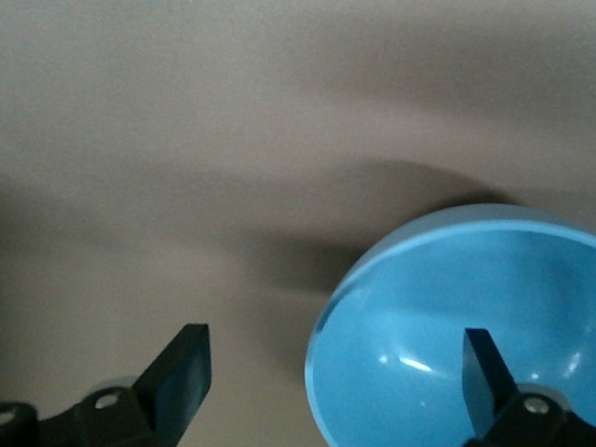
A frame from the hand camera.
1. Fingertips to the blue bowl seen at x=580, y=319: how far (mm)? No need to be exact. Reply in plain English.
From the end effector fingertips to the blue bowl seen at x=580, y=319 it is 110 mm.
